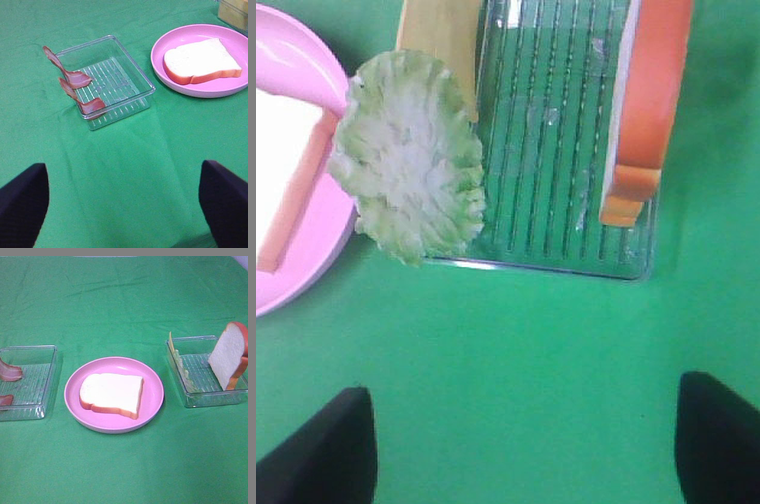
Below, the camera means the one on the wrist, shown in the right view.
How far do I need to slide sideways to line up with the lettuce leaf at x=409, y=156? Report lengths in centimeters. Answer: Probably 4.9 centimeters to the left.
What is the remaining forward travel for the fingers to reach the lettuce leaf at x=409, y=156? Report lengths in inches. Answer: Something like 8.0 inches.
